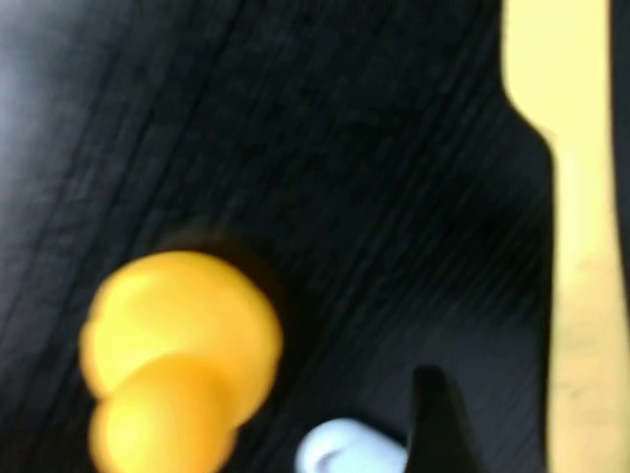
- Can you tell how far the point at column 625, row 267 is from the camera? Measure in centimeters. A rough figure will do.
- The distance between the lens and the point at column 625, row 267 is 17 centimeters.
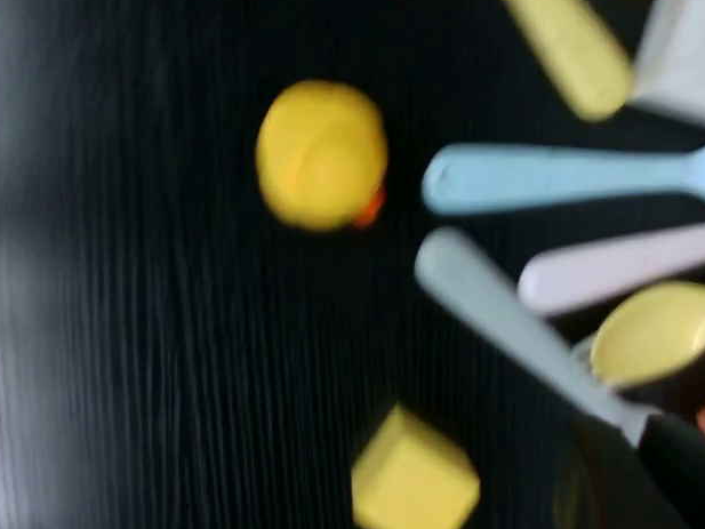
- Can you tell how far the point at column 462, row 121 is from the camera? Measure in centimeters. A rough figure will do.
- The distance between the lens and the point at column 462, row 121 is 29 centimeters.
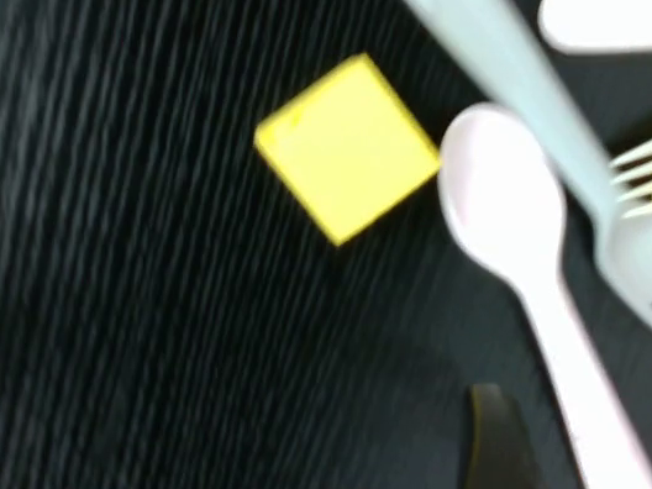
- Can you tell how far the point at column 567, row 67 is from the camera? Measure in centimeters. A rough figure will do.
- The distance between the lens and the point at column 567, row 67 is 24 centimeters.
